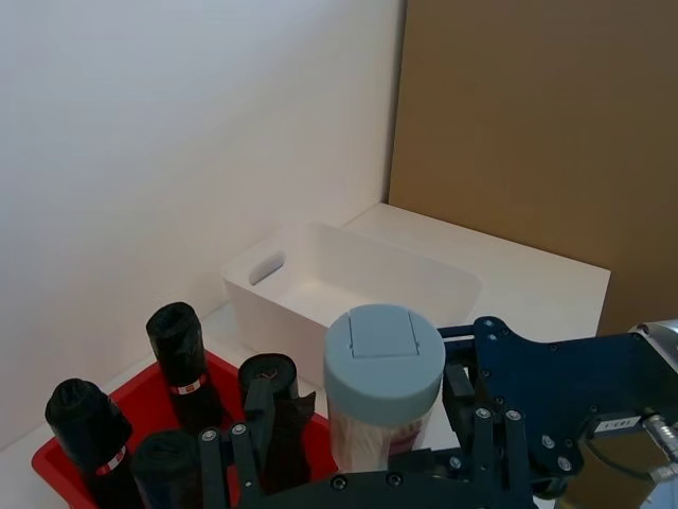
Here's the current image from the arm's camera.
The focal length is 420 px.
Q1. Does the gap between the lens and the surface at (381,489) exceed 300 mm? (Y/N)
A1. N

Q2. How far from the camera would you say the surface at (123,168) is in millimeters? Leave out the unit.
A2. 447

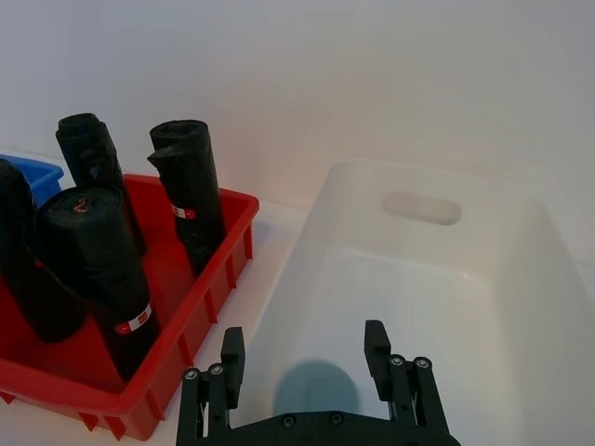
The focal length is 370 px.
Q3. Does the gap between the lens and the surface at (290,385) exceed 440 mm? (Y/N)
A3. N

Q4. How far from the camera would you say the surface at (308,268) is in millimeters? Leave out the unit.
A4. 336

